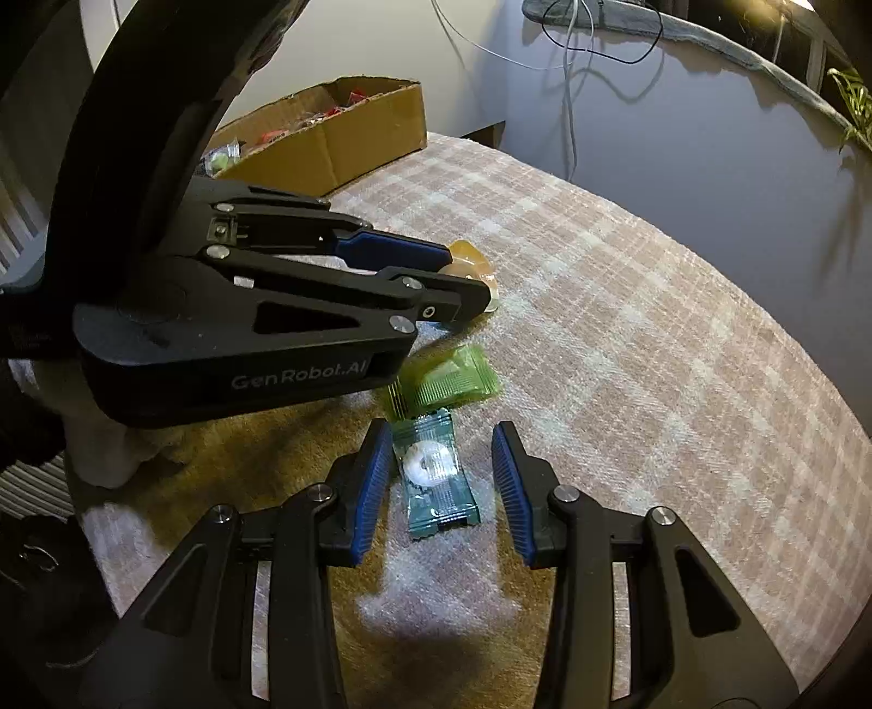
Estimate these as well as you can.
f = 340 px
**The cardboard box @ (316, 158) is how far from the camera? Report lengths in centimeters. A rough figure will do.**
20 centimeters

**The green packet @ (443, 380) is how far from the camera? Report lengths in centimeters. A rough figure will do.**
14 centimeters

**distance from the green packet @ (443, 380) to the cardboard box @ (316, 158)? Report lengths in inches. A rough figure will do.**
7 inches

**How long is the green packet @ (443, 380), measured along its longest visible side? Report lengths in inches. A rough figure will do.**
2 inches

